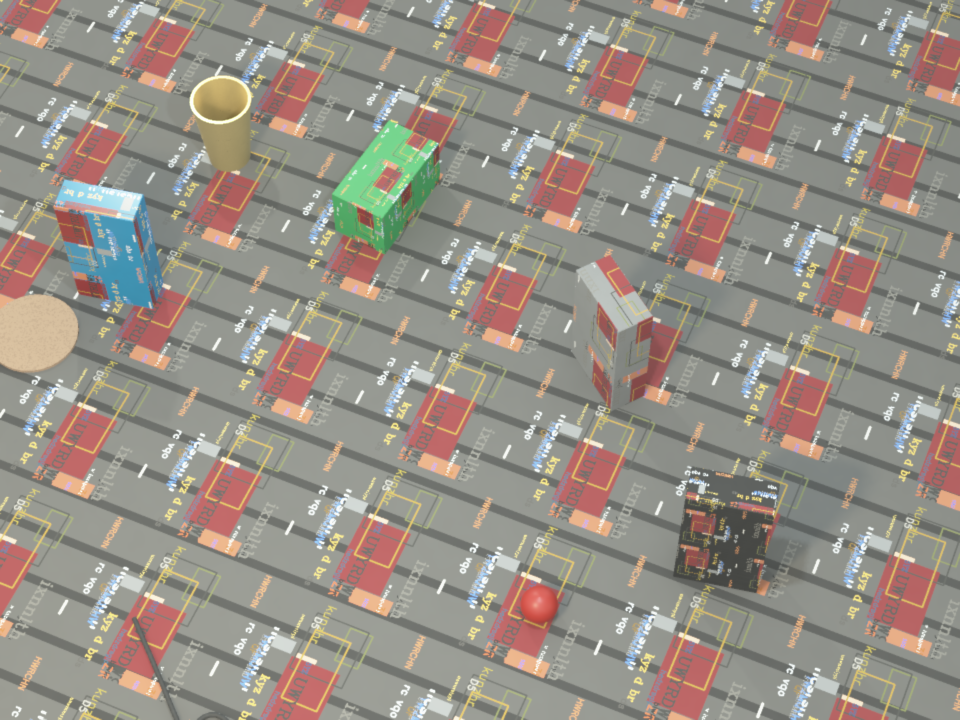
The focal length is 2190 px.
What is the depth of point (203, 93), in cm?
255.7
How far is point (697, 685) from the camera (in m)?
2.259
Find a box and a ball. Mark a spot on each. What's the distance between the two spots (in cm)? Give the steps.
Box: at (725, 529), depth ≈ 221.2 cm
Ball: at (539, 604), depth ≈ 226.6 cm
Gap across the image ≈ 20.3 cm
Depth gap = 226.6 - 221.2 = 5.4 cm
Total distance = √(gap across the image² + depth gap²) = √(20.3² + 5.4²) = 21.0 cm
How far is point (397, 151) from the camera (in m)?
2.535
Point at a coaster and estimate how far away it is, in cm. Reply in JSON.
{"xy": [36, 333], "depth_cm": 248.6}
